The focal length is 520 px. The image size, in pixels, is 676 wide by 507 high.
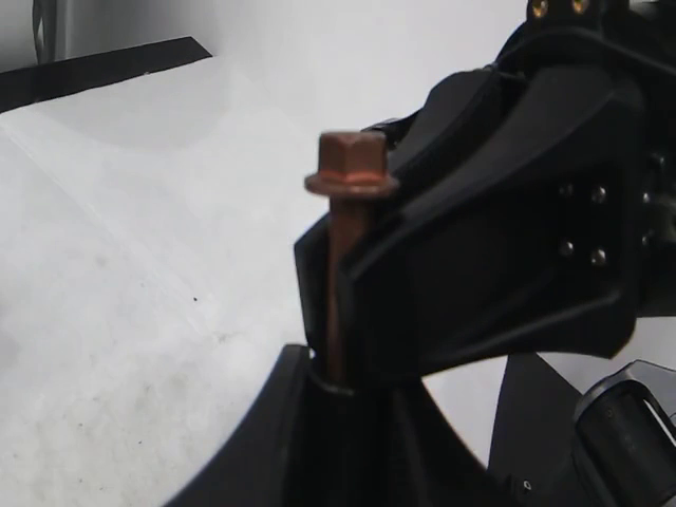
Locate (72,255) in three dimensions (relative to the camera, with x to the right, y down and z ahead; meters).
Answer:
(-0.209, 0.019, 0.414)

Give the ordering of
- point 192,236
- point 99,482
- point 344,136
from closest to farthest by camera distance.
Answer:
1. point 344,136
2. point 99,482
3. point 192,236

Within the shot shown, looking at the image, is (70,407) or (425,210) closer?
(425,210)

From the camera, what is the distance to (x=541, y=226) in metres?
0.111

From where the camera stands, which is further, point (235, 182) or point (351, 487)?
point (235, 182)

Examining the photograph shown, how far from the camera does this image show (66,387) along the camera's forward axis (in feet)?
1.104

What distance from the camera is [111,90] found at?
0.610 metres

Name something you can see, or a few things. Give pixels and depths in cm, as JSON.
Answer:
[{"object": "copper bolt", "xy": [349, 174], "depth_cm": 9.1}, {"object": "black sleeve", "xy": [333, 388], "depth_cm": 9.6}]

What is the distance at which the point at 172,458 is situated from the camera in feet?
1.100

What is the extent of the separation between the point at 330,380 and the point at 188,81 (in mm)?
677

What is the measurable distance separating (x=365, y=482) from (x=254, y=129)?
24.74 inches

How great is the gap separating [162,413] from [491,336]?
30.4 cm

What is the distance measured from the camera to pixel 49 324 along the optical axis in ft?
1.189

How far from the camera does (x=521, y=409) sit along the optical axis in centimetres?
53.9

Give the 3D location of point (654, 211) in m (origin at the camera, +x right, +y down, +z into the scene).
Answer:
(0.073, -0.005, 0.121)

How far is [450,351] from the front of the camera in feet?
0.343

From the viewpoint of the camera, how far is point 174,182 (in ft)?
1.759

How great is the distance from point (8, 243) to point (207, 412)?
0.197 metres
